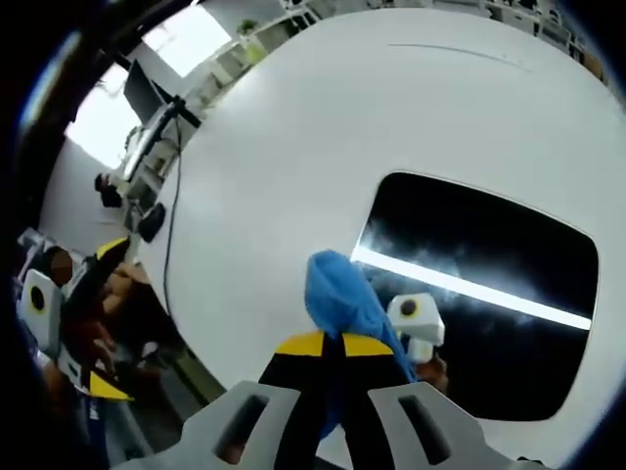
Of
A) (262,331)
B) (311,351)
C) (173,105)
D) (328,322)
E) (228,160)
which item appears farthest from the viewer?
(173,105)

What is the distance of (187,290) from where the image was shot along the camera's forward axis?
22.2cm

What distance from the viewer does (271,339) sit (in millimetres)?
156

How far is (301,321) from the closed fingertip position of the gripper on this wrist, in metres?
0.037

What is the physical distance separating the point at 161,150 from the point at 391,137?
437.1 centimetres

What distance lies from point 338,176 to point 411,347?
5.89 inches

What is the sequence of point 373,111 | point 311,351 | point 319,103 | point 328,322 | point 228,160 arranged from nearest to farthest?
point 311,351
point 328,322
point 373,111
point 319,103
point 228,160

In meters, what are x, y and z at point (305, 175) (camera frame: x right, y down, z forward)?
(-0.018, -0.064, 0.198)

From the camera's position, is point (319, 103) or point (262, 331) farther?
point (319, 103)

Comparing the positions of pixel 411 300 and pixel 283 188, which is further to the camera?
pixel 283 188

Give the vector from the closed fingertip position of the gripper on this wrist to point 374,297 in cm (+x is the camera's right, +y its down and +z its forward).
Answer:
(1.9, -2.1, -1.0)

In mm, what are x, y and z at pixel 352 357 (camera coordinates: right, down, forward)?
(13, 52, 79)

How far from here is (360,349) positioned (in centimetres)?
8.5

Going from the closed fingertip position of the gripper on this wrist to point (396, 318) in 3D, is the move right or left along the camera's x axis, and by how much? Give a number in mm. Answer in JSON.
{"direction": "right", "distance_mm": 33}

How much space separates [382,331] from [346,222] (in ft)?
0.295

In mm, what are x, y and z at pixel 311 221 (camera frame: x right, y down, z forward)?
(-10, -15, 177)

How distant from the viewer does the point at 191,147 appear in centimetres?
39.8

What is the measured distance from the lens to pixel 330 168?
18.9 cm

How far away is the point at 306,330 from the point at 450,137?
8.30 inches

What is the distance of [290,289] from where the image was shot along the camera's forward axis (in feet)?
0.537

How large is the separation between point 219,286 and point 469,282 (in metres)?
0.227

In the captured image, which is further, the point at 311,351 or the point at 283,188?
the point at 283,188

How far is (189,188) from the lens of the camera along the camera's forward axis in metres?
0.311

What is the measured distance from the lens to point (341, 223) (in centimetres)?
16.5

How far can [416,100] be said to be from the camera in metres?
0.178

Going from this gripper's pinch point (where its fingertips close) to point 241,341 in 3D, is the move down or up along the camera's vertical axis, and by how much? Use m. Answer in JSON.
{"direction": "down", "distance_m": 0.040}

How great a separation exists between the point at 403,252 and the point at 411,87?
212 mm
